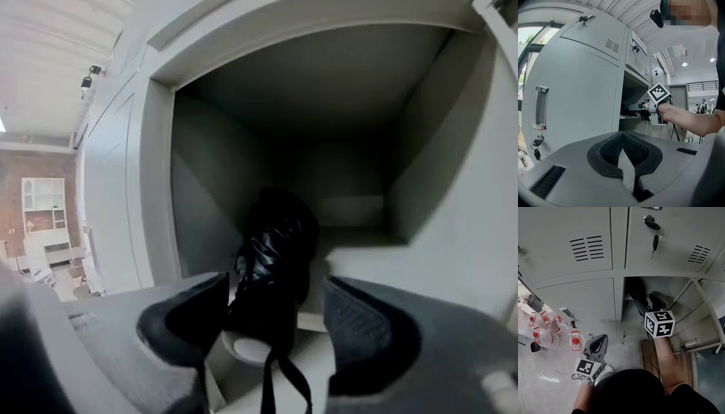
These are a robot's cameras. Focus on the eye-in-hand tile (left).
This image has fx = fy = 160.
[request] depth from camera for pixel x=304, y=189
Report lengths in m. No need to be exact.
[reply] It's about 0.44 m away.
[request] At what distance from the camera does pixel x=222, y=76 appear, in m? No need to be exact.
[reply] It's roughly 0.15 m from the lens.
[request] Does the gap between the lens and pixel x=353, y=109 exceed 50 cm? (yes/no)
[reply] no
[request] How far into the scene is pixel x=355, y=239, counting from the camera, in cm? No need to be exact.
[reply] 30 cm from the camera.
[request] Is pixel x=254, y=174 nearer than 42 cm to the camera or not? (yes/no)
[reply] yes
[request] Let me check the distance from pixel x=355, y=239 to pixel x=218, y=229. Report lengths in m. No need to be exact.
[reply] They're about 0.27 m apart.
